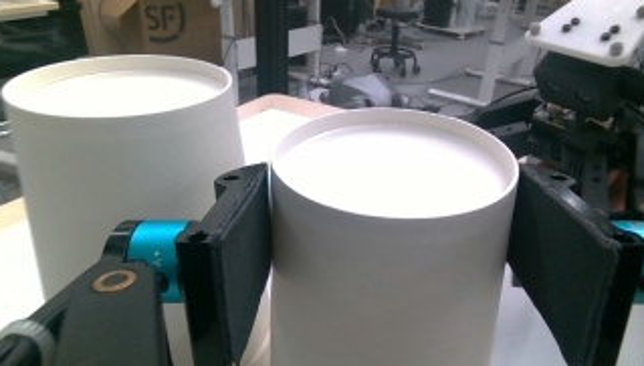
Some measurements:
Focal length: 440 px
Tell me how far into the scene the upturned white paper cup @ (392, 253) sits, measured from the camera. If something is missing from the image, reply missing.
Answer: 0.075 meters.
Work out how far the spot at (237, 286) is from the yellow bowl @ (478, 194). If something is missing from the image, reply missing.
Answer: missing
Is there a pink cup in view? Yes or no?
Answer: No.
